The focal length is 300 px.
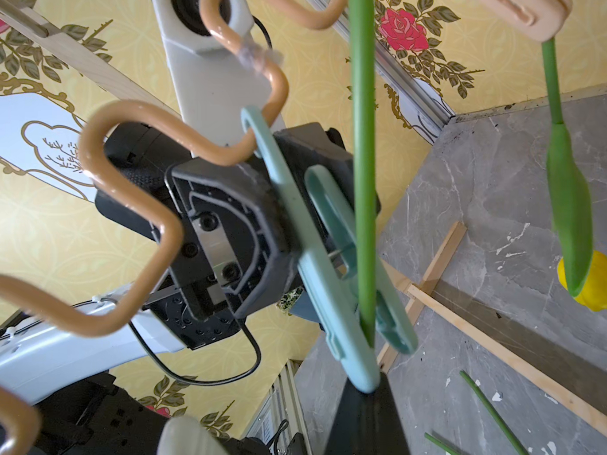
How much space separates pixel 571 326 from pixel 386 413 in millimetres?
335

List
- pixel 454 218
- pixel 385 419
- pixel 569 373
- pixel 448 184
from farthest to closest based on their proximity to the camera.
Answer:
pixel 448 184, pixel 454 218, pixel 569 373, pixel 385 419

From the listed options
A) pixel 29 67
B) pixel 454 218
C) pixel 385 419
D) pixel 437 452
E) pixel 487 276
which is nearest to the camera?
pixel 385 419

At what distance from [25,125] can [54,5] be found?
0.663 ft

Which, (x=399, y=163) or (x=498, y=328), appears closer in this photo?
(x=498, y=328)

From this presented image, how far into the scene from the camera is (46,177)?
2.129ft

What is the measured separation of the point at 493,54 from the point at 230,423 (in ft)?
3.20

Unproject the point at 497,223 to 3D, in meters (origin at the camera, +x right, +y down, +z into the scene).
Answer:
(0.305, -0.005, 0.423)

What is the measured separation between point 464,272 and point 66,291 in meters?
0.75

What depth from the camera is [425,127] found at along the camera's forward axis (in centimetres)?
74.8

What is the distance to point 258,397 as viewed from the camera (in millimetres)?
817

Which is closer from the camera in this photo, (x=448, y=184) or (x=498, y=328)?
(x=498, y=328)

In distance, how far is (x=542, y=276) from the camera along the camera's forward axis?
1.067 feet

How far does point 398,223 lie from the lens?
0.66 m

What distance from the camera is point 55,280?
68.5 cm

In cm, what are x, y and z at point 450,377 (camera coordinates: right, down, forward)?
(19.6, 18.6, 37.3)

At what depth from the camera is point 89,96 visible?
2.085 feet

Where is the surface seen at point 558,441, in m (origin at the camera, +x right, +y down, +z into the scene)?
(0.237, 0.187, 0.244)

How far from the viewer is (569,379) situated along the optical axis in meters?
0.26

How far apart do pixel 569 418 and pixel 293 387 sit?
1.832 ft

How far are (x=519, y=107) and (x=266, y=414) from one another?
847 millimetres

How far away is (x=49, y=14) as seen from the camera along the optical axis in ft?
2.00

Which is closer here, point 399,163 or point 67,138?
point 67,138
